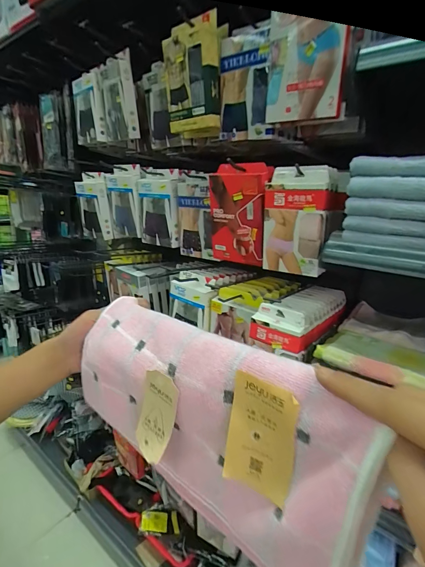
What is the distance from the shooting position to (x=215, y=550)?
1076mm

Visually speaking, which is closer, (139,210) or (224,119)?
(224,119)

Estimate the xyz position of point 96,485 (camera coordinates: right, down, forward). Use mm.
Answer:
(-541, 940, 1384)

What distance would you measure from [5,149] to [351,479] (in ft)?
5.36

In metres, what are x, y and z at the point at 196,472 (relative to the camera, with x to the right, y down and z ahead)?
(-0.016, 0.180, 0.284)

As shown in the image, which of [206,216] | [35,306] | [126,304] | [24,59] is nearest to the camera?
[126,304]

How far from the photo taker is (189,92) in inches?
25.42

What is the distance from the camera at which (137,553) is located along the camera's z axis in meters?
1.23

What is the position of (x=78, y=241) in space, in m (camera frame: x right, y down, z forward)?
(-0.680, -0.214, 1.512)

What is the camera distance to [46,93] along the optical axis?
980 mm

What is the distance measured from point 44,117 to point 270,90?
878 millimetres

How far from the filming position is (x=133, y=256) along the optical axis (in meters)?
1.12

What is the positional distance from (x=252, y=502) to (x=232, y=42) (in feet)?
2.47

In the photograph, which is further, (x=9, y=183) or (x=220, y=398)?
(x=9, y=183)

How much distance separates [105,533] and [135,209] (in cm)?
147.6

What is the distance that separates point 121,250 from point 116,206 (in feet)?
1.21

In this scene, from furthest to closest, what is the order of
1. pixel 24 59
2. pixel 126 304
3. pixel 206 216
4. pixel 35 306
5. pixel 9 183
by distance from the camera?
pixel 35 306
pixel 9 183
pixel 24 59
pixel 206 216
pixel 126 304

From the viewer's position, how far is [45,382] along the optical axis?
396 mm

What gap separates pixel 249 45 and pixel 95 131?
49.5cm

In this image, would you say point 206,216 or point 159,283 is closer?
point 206,216

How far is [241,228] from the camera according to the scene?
24.95 inches

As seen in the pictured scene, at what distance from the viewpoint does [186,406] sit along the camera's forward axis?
27.0 cm

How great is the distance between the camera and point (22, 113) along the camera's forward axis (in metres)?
1.16
